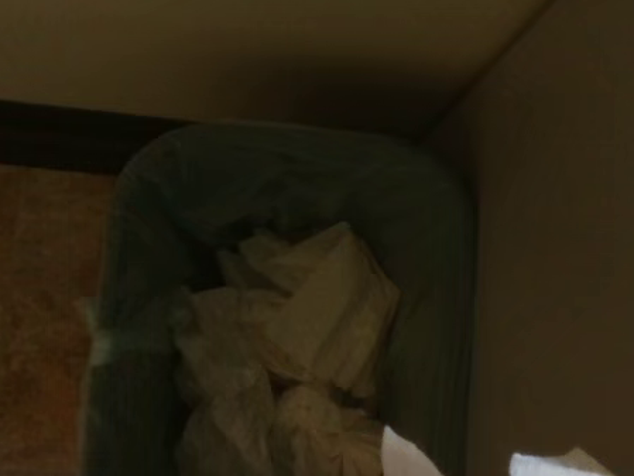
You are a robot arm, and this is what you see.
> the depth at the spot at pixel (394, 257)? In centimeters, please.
About 78.5 centimeters.
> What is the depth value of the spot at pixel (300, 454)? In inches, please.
About 30.3 inches.
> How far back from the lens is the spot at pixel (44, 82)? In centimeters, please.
About 82.0 centimeters.
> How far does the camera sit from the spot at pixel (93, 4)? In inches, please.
About 25.8 inches.
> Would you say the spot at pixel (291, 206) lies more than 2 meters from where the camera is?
No.
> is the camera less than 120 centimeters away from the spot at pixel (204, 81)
Yes.
